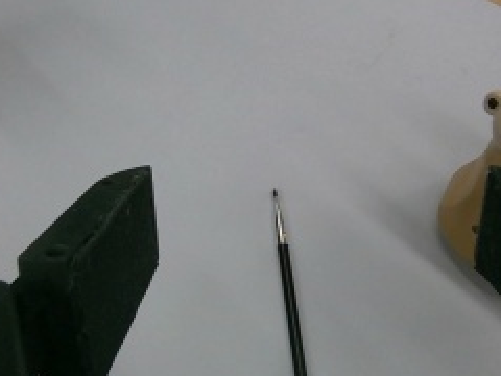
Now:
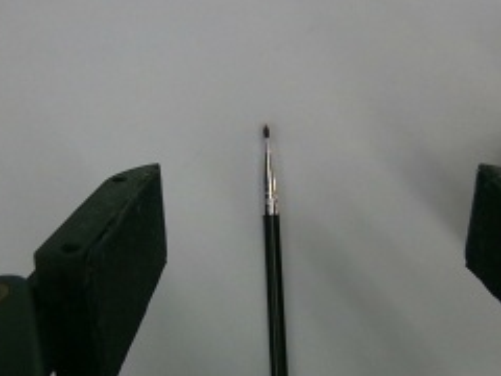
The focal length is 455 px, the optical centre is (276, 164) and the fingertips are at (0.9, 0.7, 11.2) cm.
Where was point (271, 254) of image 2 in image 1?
[285, 272]
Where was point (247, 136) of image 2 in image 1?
[262, 199]
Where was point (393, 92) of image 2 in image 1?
[360, 164]
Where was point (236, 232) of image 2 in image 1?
[258, 263]
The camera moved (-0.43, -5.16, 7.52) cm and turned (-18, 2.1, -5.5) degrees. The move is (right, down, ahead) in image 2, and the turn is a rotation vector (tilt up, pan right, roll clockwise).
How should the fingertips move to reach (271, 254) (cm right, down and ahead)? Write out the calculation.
Match in image 1: (285, 272)
Lens distortion: small
With the camera's turn undone = (285, 272) rotated by (18, -2.1, 5.5) degrees = (265, 127)
Parallax in y = 127 − 254 = -127 px
Pixels from centre = 127 − 164 = -37 px
Depth = (focal length × move down − pixels from centre × move ahead) ÷ parallax = (455 × (-5.16) − (-37) × 7.52) ÷ (-127) = (-2347.8 − (-278.24)) ÷ (-127) = -2069.56 ÷ (-127) = 16.3 cm
Right of the camera = (x − centre x) × depth ÷ focal length = (271 − 276) × 16.3 ÷ 455 = -0.2 cm
Down from the camera = (y − centre y) × depth ÷ focal length = (254 − 164) × 16.3 ÷ 455 = 3.2 cm
Offset = (right, down, depth) − fingertips = (-0.2, 3.2, 16.3) − (0.9, 0.7, 11.2) = (-1.1, 2.5, 5.1) cm
Between the fingers? no
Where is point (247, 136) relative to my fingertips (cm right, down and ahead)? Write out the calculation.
Match in image 1: (262, 199)
Lens distortion: small
With the camera's turn undone = (262, 199) rotated by (18, -2.1, 5.5) degrees = (248, 52)
Parallax in y = 52 − 136 = -84 px
Pixels from centre = 52 − 164 = -112 px
Depth = (focal length × move down − pixels from centre × move ahead) ÷ parallax = (455 × (-5.16) − (-112) × 7.52) ÷ (-84) = (-2347.8 − (-842.24)) ÷ (-84) = -1505.56 ÷ (-84) = 17.9 cm
Right of the camera = (x − centre x) × depth ÷ focal length = (247 − 276) × 17.9 ÷ 455 = -1.1 cm
Down from the camera = (y − centre y) × depth ÷ focal length = (136 − 164) × 17.9 ÷ 455 = -1.1 cm
Offset = (right, down, depth) − fingertips = (-1.1, -1.1, 17.9) − (0.9, 0.7, 11.2) = (-2.0, -1.8, 6.7) cm
Between the fingers? no
